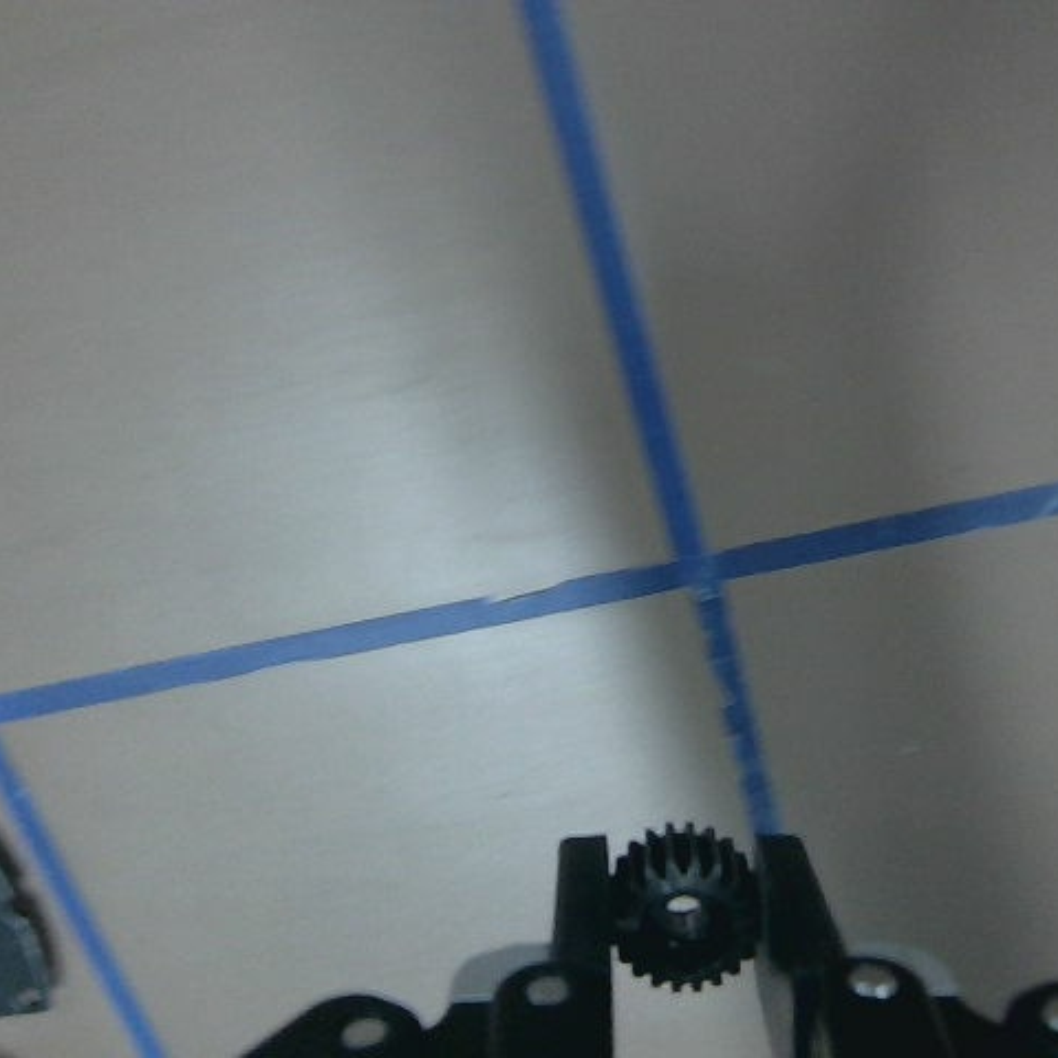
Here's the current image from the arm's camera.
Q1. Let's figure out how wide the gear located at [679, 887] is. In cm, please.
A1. About 2.0 cm across.

